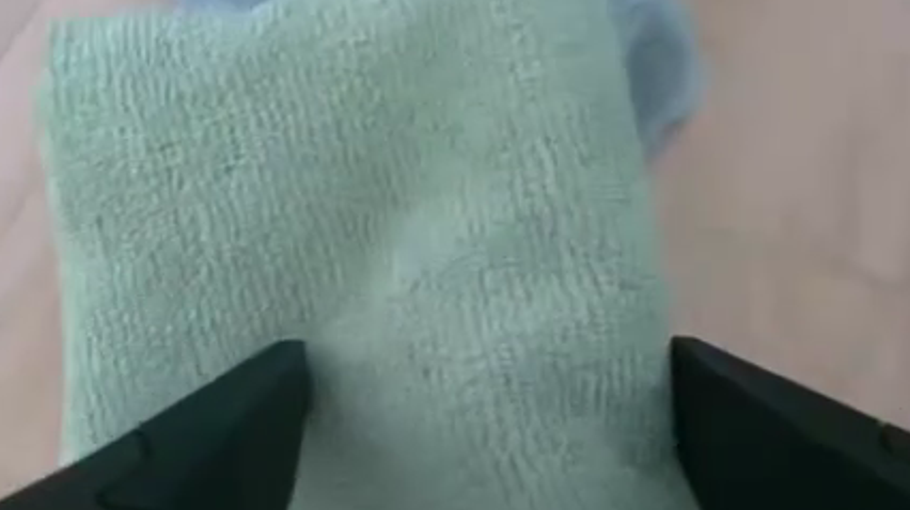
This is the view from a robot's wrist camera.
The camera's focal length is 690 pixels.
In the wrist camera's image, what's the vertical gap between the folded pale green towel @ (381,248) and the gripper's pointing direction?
up by 0.018m

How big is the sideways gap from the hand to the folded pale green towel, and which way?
left by 0.017m

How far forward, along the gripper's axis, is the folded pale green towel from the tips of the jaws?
0.007m

